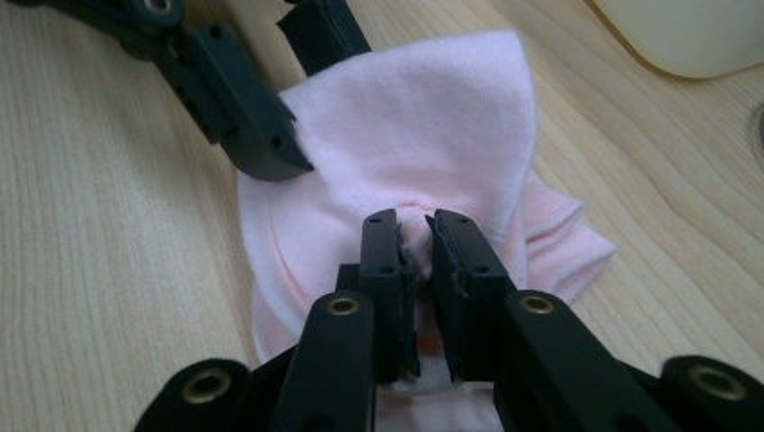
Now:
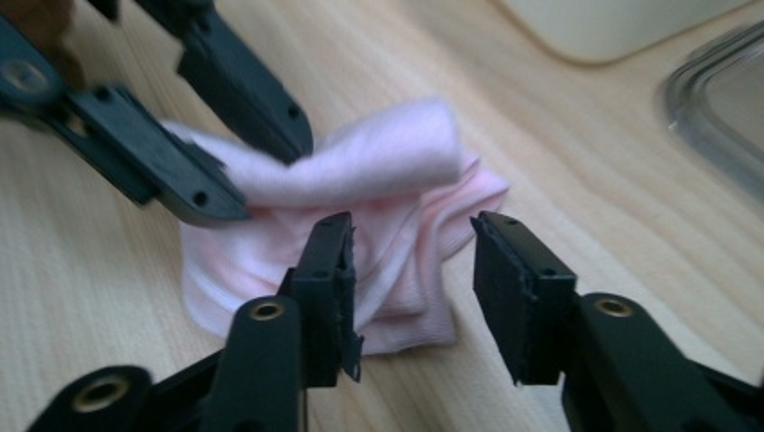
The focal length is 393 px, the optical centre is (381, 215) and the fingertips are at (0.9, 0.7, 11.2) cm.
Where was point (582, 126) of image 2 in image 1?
[671, 144]
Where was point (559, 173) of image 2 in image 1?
[644, 191]
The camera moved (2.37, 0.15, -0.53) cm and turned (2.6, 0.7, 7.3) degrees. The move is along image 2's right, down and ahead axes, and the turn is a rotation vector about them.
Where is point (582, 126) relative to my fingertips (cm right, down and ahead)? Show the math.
Same point in image 1: (671, 144)
Lens distortion: small
Corrected for the turn = (671, 144) rotated by (-2.6, -0.7, -7.3) degrees = (651, 128)
Shift in x = 651 − 582 = 69 px
Pixels from centre = 651 − 381 = 270 px
Depth = (focal length × move right − pixels from centre × move ahead) ÷ shift = (393 × 2.37 − 270 × (-0.53)) ÷ 69 = (931.41 − (-143.1)) ÷ 69 = 1074.51 ÷ 69 = 15.6 cm
Right of the camera = (x − centre x) × depth ÷ focal length = (582 − 381) × 15.6 ÷ 393 = 8.0 cm
Down from the camera = (y − centre y) × depth ÷ focal length = (126 − 215) × 15.6 ÷ 393 = -3.5 cm
From the fingertips = (right, down, depth) − fingertips = (8.0, -3.5, 15.6) − (0.9, 0.7, 11.2) = (7.1, -4.2, 4.4) cm
Between the fingers? no
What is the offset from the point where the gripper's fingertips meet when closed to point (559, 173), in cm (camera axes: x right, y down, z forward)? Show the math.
Same point in image 1: (644, 191)
Lens distortion: small
Corrected for the turn = (644, 191) rotated by (-2.6, -0.7, -7.3) degrees = (632, 176)
Shift in x = 632 − 559 = 73 px
Pixels from centre = 632 − 381 = 251 px
Depth = (focal length × move right − pixels from centre × move ahead) ÷ shift = (393 × 2.37 − 251 × (-0.53)) ÷ 73 = (931.41 − (-133.03)) ÷ 73 = 1064.44 ÷ 73 = 14.6 cm
Right of the camera = (x − centre x) × depth ÷ focal length = (559 − 381) × 14.6 ÷ 393 = 6.6 cm
Down from the camera = (y − centre y) × depth ÷ focal length = (173 − 215) × 14.6 ÷ 393 = -1.6 cm
From the fingertips = (right, down, depth) − fingertips = (6.6, -1.6, 14.6) − (0.9, 0.7, 11.2) = (5.7, -2.3, 3.4) cm
Between the fingers? no
